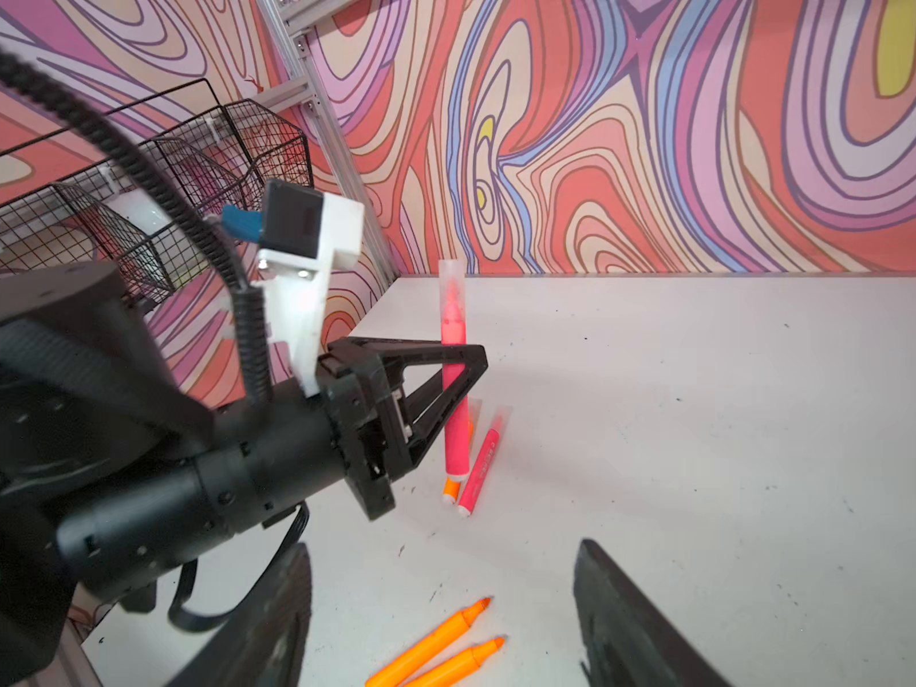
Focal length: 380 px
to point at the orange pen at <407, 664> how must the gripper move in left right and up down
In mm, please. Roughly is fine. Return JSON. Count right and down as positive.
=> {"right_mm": -28, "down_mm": 278}
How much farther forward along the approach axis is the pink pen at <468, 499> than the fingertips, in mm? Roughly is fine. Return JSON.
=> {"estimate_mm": 233}
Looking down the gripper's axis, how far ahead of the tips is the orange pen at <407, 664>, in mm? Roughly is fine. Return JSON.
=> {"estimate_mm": 112}
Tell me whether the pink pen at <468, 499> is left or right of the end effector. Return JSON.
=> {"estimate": "right"}
